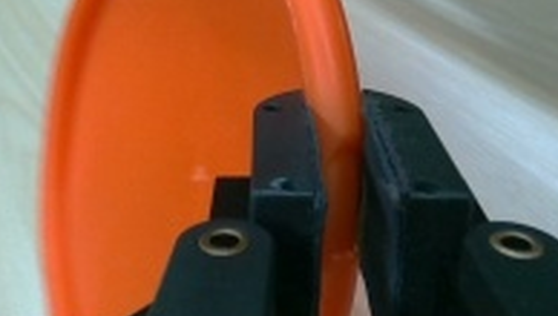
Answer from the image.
> Figure out whether the point at <320, 107> or the point at <369, 44> is nearer the camera.
The point at <320, 107>
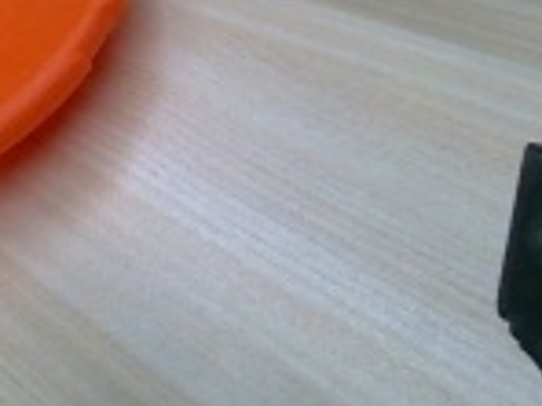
> Figure out whether the point at <228, 71> or the point at <250, 316> is nearer the camera.
The point at <250, 316>
